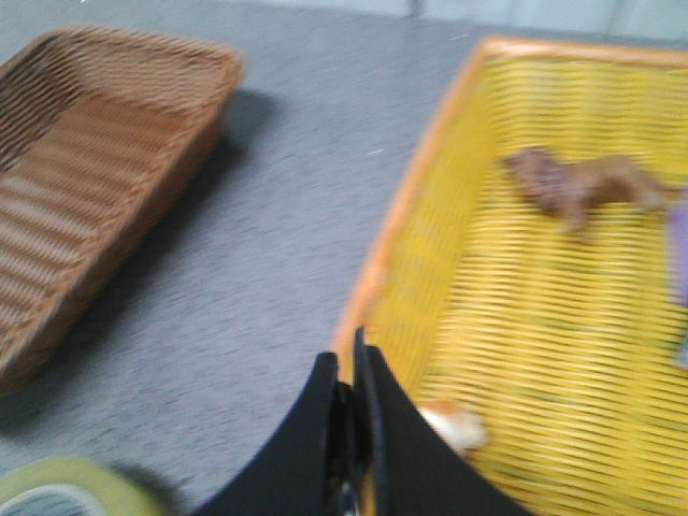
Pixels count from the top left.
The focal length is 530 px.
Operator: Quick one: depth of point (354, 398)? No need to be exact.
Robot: Somewhere near 0.10 m.
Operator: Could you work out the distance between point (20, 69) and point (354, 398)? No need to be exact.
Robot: Straight line: 0.53 m.
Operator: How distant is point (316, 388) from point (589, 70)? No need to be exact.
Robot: It comes to 0.36 m.
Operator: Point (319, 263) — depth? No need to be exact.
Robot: Approximately 0.40 m.
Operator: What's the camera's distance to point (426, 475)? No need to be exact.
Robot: Somewhere near 0.07 m.
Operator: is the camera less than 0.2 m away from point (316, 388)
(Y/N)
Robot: Y
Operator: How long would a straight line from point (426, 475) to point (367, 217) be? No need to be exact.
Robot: They're about 0.35 m apart.
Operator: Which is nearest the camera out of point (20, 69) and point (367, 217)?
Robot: That would be point (367, 217).
